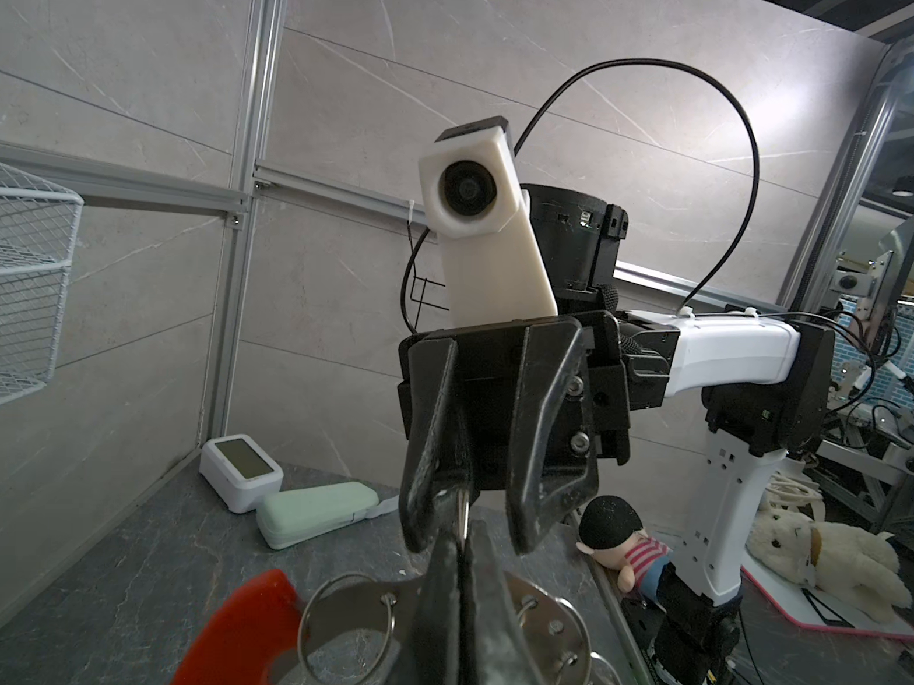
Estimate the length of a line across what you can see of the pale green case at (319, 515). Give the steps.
True size ≈ 6.6 cm
Opposite edges: (309, 488), (325, 532)
Size in the image = √((325 - 309)² + (532 - 488)²) = 47 px
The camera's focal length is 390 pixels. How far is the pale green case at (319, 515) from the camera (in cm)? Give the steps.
Distance from the camera = focal length · true size / size in the image = 390 · 6.6 / 47 = 54.8 cm
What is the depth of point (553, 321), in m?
0.167
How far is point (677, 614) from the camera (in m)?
0.489
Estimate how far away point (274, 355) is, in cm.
73.8
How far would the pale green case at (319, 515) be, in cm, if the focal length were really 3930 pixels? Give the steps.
Distance from the camera = focal length · true size / size in the image = 3930 · 6.6 / 47 = 551.9 cm
